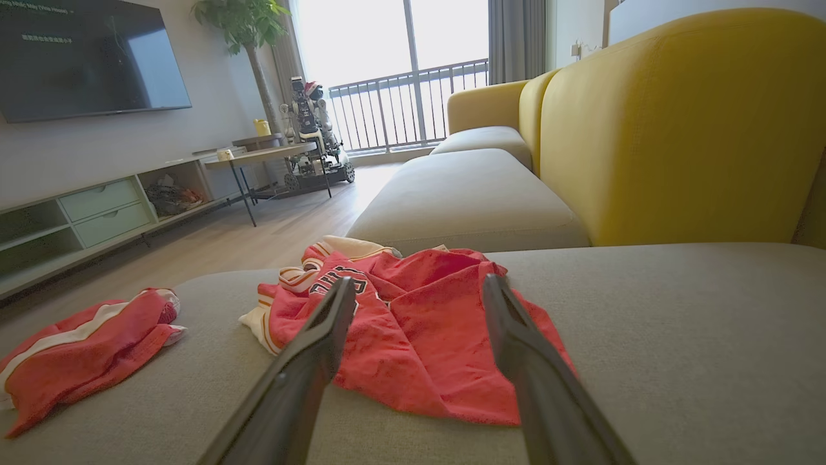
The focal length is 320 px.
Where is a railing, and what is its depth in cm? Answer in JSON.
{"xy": [385, 121], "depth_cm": 351.5}
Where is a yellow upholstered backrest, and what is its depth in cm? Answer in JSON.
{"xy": [684, 115], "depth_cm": 46.0}
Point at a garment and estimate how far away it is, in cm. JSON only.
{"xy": [417, 360], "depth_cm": 24.1}
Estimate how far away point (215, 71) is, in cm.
267.1
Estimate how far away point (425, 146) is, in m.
3.442
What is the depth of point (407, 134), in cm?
350.8
